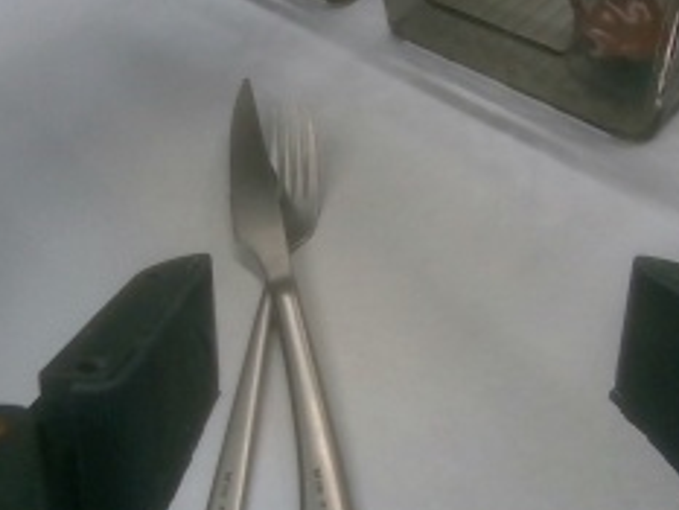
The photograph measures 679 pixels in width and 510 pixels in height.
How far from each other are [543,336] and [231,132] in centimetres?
16.5

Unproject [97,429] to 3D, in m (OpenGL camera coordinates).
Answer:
(-0.025, -0.018, -0.067)

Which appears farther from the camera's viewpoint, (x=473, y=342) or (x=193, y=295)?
(x=473, y=342)

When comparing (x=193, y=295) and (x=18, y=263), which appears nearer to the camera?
(x=193, y=295)

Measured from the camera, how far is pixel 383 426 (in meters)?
0.214

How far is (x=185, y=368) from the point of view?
0.088 metres

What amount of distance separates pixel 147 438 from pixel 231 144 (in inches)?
8.96

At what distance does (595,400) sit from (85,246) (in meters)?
0.227

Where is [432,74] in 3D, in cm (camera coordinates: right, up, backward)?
(4.6, 8.9, -31.0)

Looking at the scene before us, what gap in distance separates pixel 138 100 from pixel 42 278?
11.7 centimetres

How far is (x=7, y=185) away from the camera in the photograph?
33.5 cm

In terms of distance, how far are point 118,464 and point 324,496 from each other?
0.142m

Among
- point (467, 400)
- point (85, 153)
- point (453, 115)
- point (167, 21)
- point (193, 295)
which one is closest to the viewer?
point (193, 295)

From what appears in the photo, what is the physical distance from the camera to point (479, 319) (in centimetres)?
22.9

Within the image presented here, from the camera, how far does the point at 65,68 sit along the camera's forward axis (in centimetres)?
38.6

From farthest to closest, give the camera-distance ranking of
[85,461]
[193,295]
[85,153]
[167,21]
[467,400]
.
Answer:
1. [167,21]
2. [85,153]
3. [467,400]
4. [193,295]
5. [85,461]

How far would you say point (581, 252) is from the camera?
23.4 cm

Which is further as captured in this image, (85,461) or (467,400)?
(467,400)

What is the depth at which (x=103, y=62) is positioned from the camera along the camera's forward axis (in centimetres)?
38.1

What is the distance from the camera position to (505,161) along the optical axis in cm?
26.8

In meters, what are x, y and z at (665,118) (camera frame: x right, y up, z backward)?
(0.134, 0.056, -0.254)

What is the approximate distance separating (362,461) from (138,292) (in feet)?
0.457

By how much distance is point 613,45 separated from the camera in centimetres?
22.7
